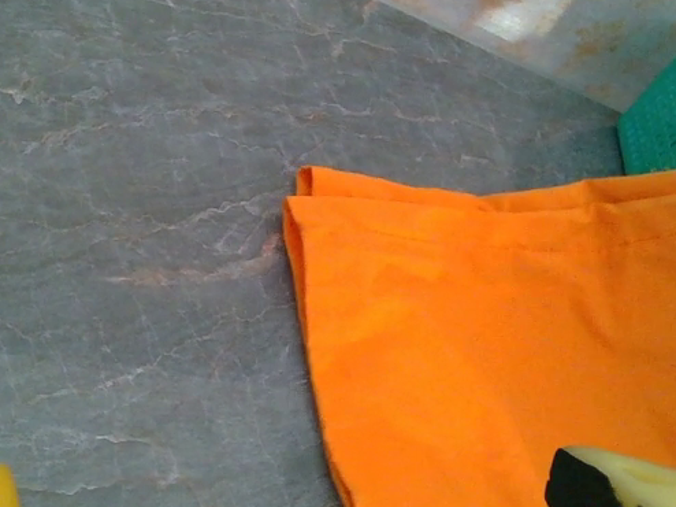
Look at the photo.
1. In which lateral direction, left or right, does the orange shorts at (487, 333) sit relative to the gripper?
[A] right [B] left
A
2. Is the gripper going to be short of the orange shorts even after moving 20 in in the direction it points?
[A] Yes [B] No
B
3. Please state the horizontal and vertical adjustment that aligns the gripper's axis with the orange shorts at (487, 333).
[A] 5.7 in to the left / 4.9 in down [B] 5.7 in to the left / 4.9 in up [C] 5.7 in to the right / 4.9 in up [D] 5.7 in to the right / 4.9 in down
D
